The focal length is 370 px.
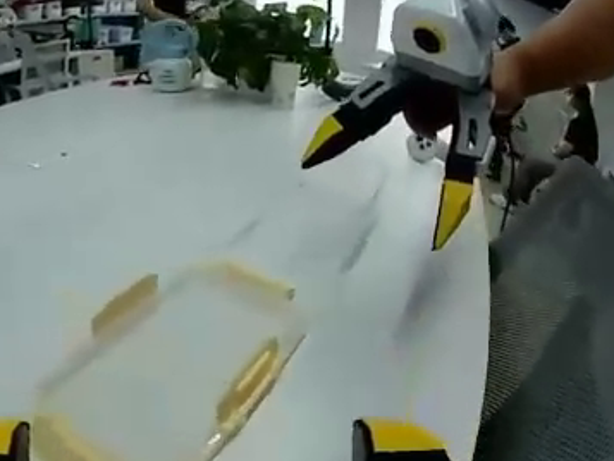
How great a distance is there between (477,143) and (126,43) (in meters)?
5.793

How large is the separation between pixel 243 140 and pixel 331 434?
1.679 feet

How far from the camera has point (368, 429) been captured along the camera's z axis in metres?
0.104

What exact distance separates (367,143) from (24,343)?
66.7cm

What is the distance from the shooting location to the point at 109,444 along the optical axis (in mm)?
149

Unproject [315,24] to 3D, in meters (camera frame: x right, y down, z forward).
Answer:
(0.056, -0.549, 0.876)

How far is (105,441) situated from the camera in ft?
0.492

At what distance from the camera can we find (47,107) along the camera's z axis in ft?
2.348

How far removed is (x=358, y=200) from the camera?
472mm

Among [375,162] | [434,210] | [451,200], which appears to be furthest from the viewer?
[375,162]

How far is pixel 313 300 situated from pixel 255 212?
141 mm

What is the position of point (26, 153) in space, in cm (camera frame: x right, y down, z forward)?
(-44.0, -13.6, 45.1)

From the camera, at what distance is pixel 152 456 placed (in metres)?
0.152

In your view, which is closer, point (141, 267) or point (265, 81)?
point (141, 267)

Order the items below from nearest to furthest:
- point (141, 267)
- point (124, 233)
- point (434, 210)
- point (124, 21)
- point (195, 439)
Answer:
point (195, 439) → point (141, 267) → point (124, 233) → point (434, 210) → point (124, 21)

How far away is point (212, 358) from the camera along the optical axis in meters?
0.219

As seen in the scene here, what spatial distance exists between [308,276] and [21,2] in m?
6.160

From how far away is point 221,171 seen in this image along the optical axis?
1.560ft

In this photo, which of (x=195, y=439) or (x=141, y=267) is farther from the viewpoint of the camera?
(x=141, y=267)

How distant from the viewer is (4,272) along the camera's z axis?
0.760 ft

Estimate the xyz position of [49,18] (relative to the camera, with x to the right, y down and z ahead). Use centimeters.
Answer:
(-356.6, -339.1, 378.7)

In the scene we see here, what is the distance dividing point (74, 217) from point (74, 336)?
6.73 inches

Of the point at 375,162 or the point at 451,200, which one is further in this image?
the point at 375,162
